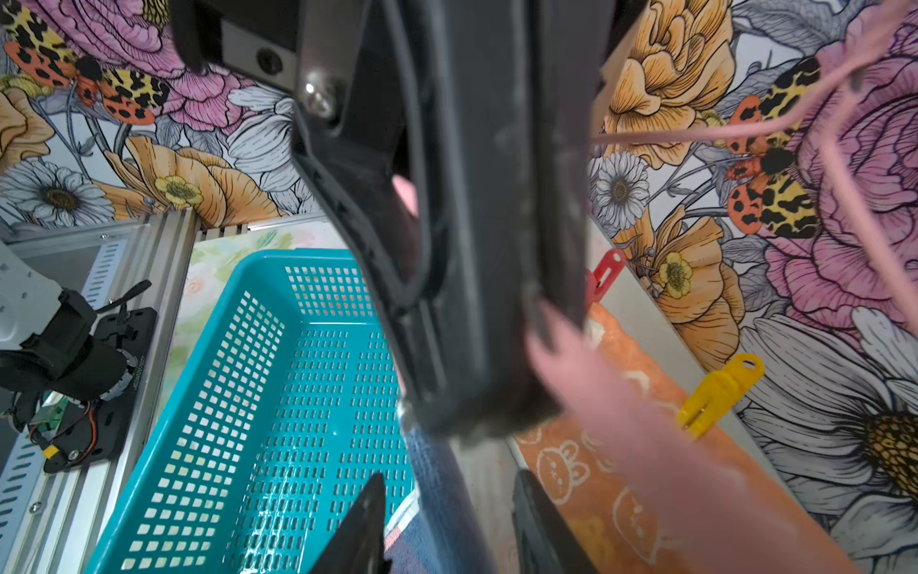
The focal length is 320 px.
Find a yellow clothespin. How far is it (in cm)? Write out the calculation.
Position in the image: (715, 392)
Opposite edges: (705, 377), (734, 405)
Size in pixels = √((734 − 705)² + (405 − 377)²) = 40 px
True size ≈ 1.9 cm
Depth = focal length × true size / size in pixels = 320 × 1.9 / 40 = 15.2 cm
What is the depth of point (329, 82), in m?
0.068
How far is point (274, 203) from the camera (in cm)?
61.8
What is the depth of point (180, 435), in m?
0.294
